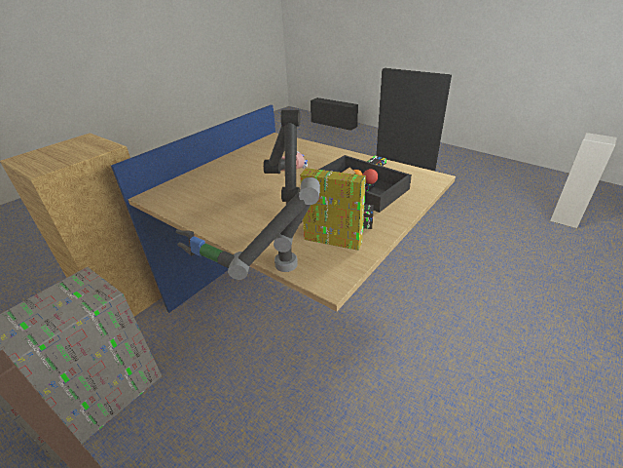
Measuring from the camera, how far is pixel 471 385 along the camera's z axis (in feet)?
5.637

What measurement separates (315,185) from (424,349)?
1237mm

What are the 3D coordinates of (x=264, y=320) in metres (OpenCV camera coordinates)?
(-0.272, 0.496, 2.097)

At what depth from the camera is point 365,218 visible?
1.425 m

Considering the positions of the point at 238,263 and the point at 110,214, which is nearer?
the point at 238,263

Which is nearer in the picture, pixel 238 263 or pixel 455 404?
pixel 238 263

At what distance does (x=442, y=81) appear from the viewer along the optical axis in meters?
2.493

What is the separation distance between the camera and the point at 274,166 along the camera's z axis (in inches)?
59.51

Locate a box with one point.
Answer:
[336,209]

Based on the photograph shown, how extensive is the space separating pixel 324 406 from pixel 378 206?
0.939m

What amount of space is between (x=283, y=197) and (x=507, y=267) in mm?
1729

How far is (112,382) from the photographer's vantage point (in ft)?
5.218

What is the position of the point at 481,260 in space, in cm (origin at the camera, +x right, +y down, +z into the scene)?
(114.1, 18.0, 244.5)

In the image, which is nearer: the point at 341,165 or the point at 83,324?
the point at 83,324

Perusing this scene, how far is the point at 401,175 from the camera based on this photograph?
1681 millimetres

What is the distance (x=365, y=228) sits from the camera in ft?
4.763

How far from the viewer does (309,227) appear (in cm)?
136.5

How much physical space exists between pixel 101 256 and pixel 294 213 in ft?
4.257
